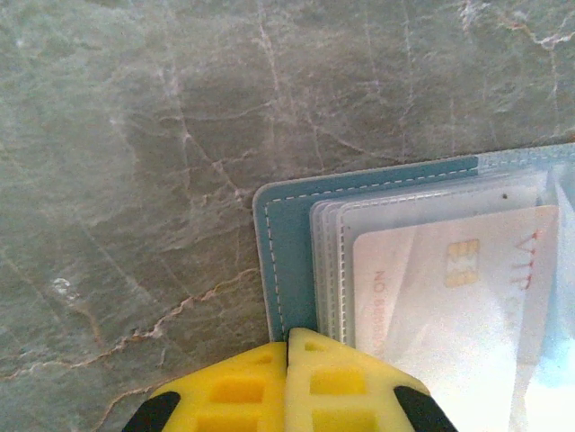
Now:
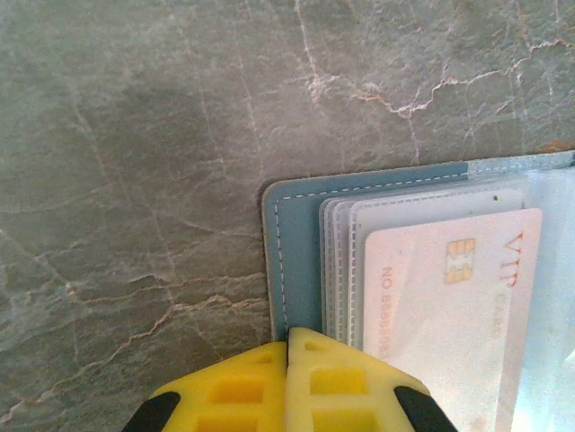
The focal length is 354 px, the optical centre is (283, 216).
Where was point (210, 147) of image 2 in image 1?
[369, 68]
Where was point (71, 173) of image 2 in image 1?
[250, 85]
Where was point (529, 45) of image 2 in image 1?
out of view
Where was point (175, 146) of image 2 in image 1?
[339, 65]
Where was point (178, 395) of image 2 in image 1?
on the gripper
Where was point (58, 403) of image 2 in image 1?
[218, 304]
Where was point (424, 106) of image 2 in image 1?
[568, 38]
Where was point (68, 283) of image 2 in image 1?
[237, 191]
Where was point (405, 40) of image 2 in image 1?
out of view
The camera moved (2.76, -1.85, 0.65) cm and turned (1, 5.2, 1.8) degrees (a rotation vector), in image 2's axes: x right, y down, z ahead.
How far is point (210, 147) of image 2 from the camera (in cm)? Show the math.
Match in image 1: (369, 68)
Lens distortion: small
Without the rotation = (369, 68) rotated by (-1, -5.2, -1.8) degrees = (331, 76)
Disparity in x = 331 - 210 = 121 px
Pixels from centre = 331 - 283 = 48 px
Depth = (focal length * move right - pixels from centre * move ahead) / disparity = (354 * 2.76 - 48 * 0.65) / 121 = (977.04 - 31.2) / 121 = 945.84 / 121 = 7.8 cm
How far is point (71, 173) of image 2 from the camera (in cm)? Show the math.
Match in image 1: (250, 85)
Lens distortion: small
Without the rotation = (250, 85) rotated by (-1, -5.2, -1.8) degrees = (213, 92)
Disparity in x = 213 - 71 = 142 px
Pixels from centre = 213 - 283 = -70 px
Depth = (focal length * move right - pixels from centre * move ahead) / disparity = (354 * 2.76 - (-70) * 0.65) / 142 = (977.04 - (-45.5)) / 142 = 1022.54 / 142 = 7.2 cm
